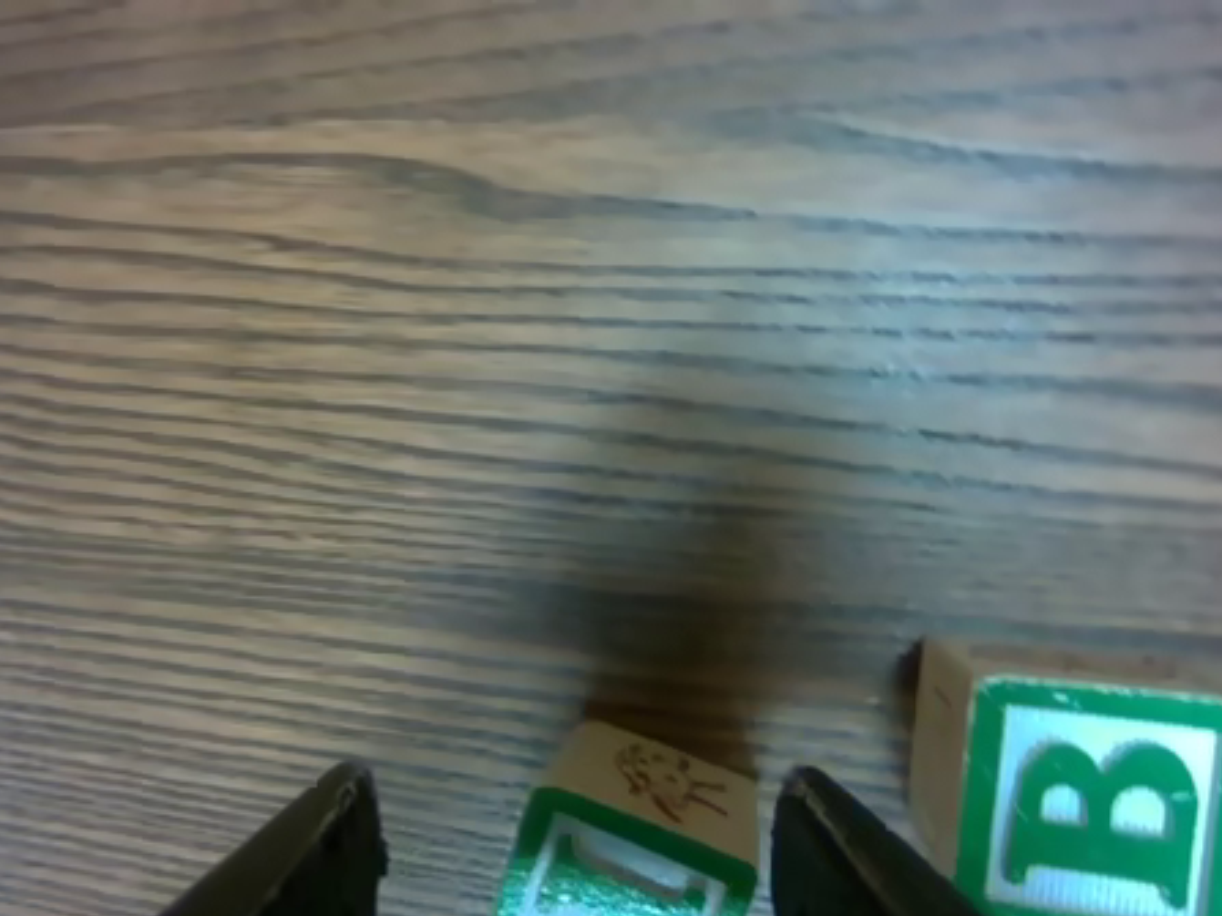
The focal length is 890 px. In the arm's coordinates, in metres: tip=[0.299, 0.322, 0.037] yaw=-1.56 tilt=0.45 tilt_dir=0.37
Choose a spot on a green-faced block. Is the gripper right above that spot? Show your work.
Green-faced block: pixel (621, 890)
Where the gripper would land: (590, 769)
Offset right in the image ~ 0.005 m
Offset up in the image ~ -0.012 m
Image right, in the arm's axes = (cos(yaw), sin(yaw)) = (cos(-1.56), sin(-1.56)) = (0.011, -1.000)
Image up, in the arm's axes = (-sin(yaw), cos(yaw)) = (1.000, 0.011)
Move = offset right * image right + offset up * image up = 0.005 * (0.011, -1.000) + (-0.012) * (1.000, 0.011) = (-0.012, -0.005) m
Target = tip + move = (0.299, 0.322) + (-0.012, -0.005) = (0.287, 0.317) m
Length of the move = sqrt((-0.012)**2 + (-0.005)**2) = 0.013 m
Lined up (within 0.02 m)? 0.013 < 0.02, so yes
